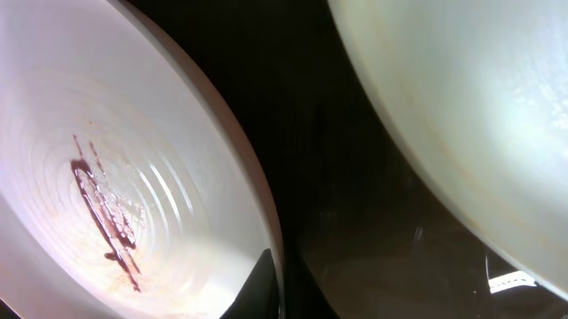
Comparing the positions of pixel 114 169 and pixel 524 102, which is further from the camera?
pixel 114 169

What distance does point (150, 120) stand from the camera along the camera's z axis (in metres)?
0.097

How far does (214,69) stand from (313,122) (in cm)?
3.3

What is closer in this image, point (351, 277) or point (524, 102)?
point (524, 102)

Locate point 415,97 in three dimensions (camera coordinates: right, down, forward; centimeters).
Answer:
(3.1, -1.4, 6.7)

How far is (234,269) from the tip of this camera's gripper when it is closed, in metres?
0.024

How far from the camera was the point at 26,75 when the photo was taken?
0.111 m

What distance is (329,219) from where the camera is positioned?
9.0 cm

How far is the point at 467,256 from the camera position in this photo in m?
0.079

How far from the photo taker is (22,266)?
0.516ft

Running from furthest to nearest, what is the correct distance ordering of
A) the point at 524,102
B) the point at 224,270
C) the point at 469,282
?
the point at 224,270 > the point at 469,282 > the point at 524,102

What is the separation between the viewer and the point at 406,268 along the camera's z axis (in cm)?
8.7

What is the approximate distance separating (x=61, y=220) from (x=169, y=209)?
75 mm

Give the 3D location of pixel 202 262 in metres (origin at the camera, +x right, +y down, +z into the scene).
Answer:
(-0.032, 0.042, 0.116)

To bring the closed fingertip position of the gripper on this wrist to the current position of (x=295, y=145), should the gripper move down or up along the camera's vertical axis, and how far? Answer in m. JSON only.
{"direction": "up", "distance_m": 0.039}

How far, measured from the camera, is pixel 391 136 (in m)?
0.074

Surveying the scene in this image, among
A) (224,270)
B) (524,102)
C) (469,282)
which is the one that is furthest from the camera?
(224,270)

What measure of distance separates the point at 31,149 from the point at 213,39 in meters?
0.110

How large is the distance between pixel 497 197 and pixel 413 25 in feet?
0.153

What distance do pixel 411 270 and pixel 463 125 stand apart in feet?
0.154

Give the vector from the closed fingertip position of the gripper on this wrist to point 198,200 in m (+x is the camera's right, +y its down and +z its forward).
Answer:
(-0.030, -0.020, 0.008)

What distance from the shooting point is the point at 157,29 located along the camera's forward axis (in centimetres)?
8.4

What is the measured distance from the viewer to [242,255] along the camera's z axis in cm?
10.5

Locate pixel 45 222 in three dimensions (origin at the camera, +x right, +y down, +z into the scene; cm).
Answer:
(-12.4, 3.4, 15.0)

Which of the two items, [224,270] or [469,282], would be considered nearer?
[469,282]

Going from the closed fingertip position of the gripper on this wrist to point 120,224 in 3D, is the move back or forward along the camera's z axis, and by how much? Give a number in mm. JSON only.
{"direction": "forward", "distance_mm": 32}

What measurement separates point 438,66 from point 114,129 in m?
0.105
